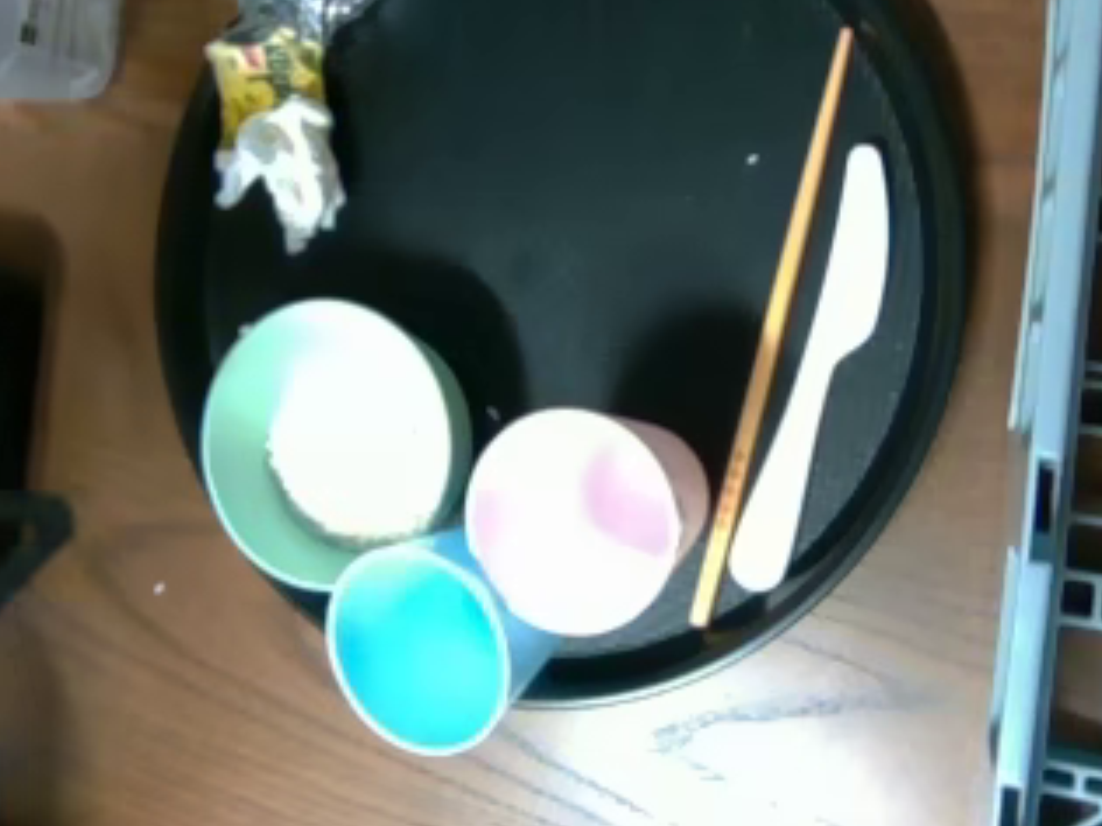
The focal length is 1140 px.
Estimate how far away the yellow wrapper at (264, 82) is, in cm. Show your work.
True size ≈ 4.8 cm
Edges: (218, 92), (321, 70)
Apparent size = sqrt((321 - 218)^2 + (92 - 70)^2) = 105 px
Depth = focal length * true size / apparent size = 1140 * 4.8 / 105 = 52.1 cm
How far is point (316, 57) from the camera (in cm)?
51.5
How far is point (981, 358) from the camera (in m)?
0.421
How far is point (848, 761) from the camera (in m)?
0.437
